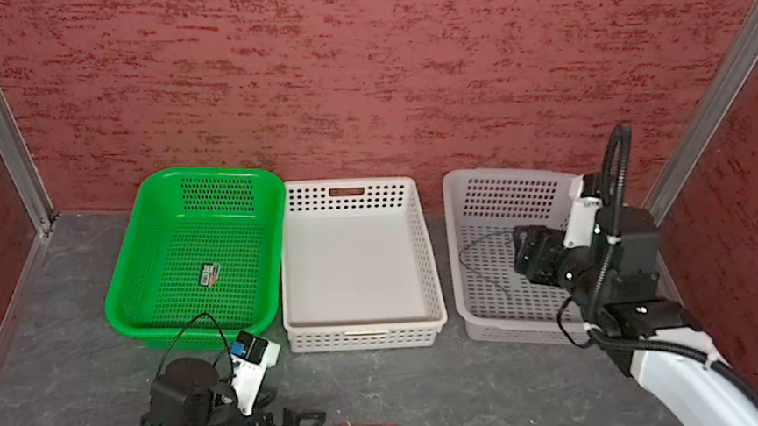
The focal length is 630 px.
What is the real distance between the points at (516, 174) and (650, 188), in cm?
28.1
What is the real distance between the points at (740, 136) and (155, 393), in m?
1.005
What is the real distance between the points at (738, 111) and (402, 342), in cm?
67.0
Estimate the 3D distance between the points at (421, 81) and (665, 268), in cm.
62.7
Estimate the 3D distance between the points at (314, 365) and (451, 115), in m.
0.493
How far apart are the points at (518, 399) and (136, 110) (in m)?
0.797
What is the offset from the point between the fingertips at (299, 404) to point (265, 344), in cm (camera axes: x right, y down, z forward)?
-3.8, -8.7, -7.9
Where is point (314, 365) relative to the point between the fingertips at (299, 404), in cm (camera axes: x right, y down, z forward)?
1.8, -2.4, 19.2
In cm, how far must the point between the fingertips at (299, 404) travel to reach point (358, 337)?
21.3
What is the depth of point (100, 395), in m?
0.994
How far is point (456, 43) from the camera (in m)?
0.992
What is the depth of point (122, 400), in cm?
99.1
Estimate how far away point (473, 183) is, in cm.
119.5
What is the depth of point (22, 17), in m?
0.970
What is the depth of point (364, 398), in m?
0.993
